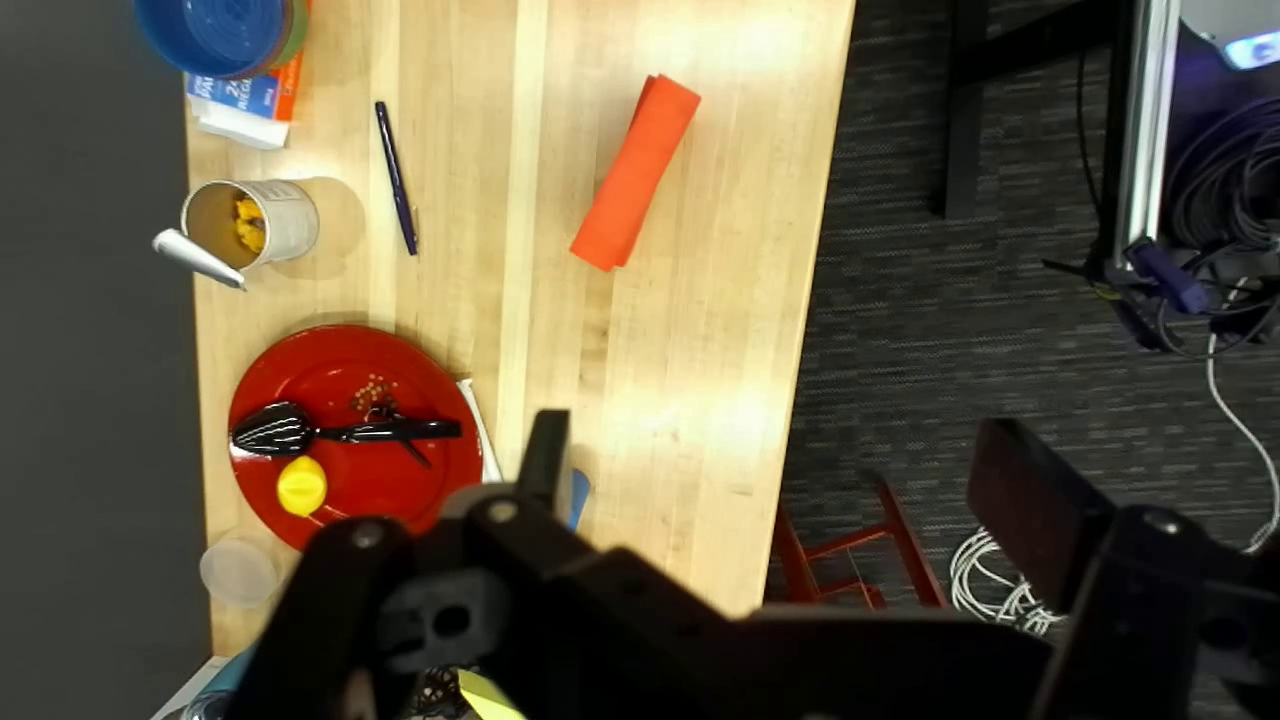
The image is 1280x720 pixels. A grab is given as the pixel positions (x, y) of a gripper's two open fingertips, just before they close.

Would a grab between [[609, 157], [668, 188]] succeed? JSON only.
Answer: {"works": true}

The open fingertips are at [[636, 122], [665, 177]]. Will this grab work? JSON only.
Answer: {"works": false, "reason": "finger_hits_object"}

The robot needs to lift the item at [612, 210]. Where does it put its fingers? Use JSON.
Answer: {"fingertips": [[605, 159], [670, 191]]}

